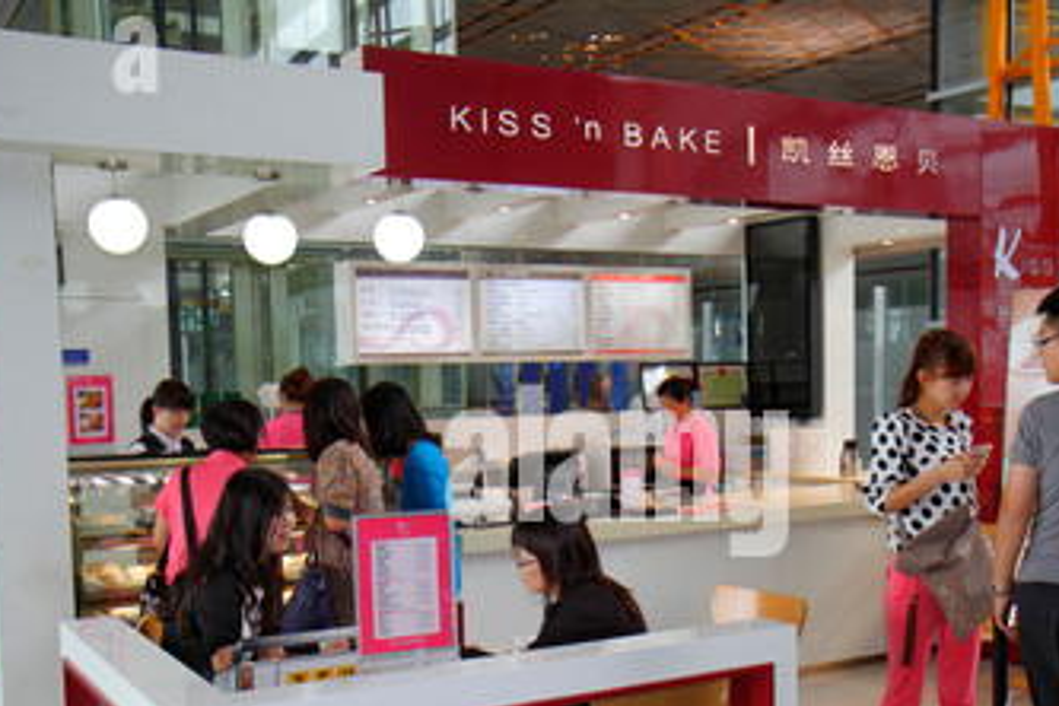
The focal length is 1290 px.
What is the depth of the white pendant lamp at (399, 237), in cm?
670.1
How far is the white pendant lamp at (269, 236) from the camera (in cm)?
655.9
